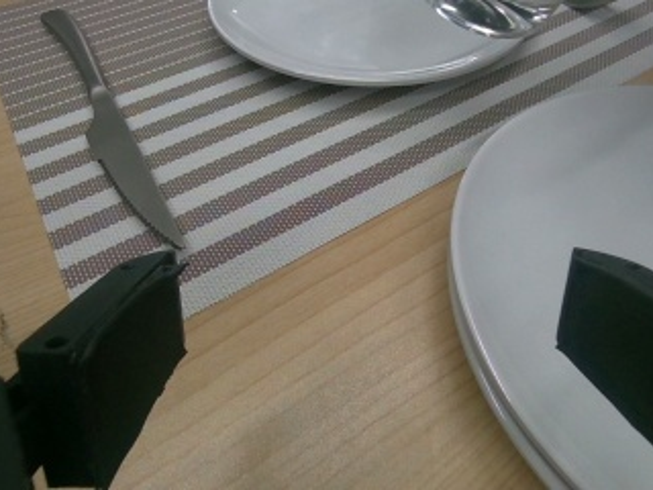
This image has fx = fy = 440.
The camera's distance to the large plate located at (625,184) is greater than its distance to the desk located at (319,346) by 3.3 cm.
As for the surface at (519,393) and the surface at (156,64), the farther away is the surface at (156,64).
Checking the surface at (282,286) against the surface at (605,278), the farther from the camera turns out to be the surface at (282,286).
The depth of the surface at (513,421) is 12.3 cm.
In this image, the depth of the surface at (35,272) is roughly 17.7 cm.
